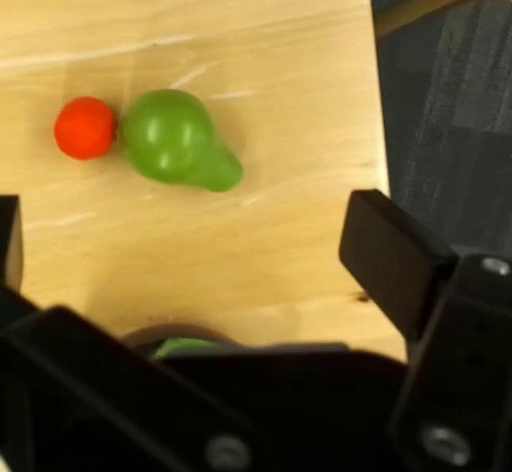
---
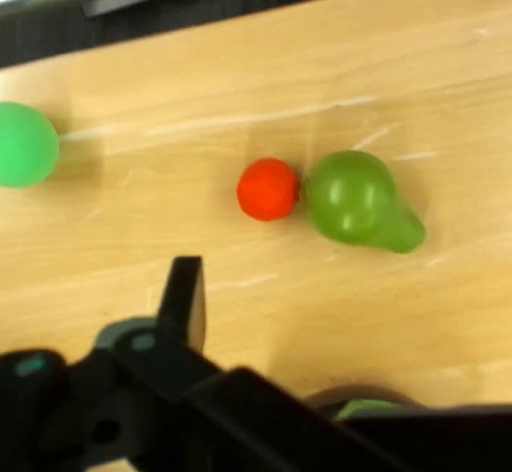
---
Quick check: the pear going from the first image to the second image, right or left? Right.
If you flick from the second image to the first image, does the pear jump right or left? Left.
